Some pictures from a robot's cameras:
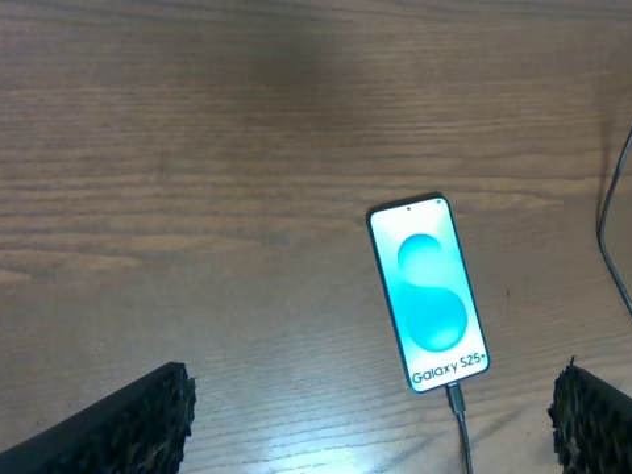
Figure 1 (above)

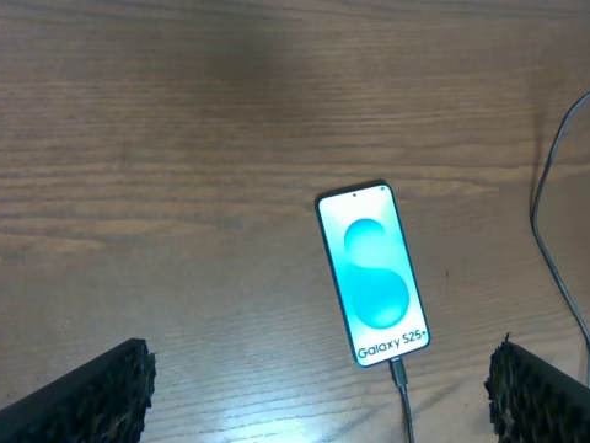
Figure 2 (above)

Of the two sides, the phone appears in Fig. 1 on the right.
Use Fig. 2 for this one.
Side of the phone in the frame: right.
